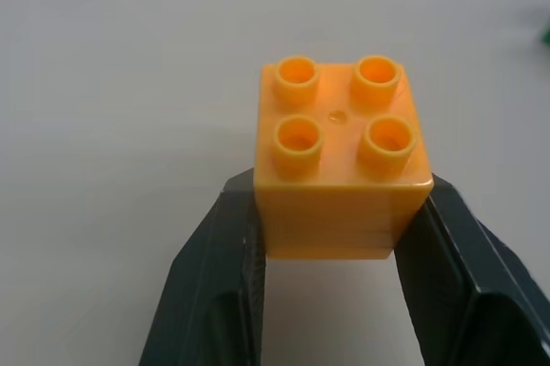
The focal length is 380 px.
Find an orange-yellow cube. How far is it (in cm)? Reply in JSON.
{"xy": [343, 179], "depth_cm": 7.0}
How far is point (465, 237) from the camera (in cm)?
6.3
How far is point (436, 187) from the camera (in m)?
0.074
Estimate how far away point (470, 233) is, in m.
0.063
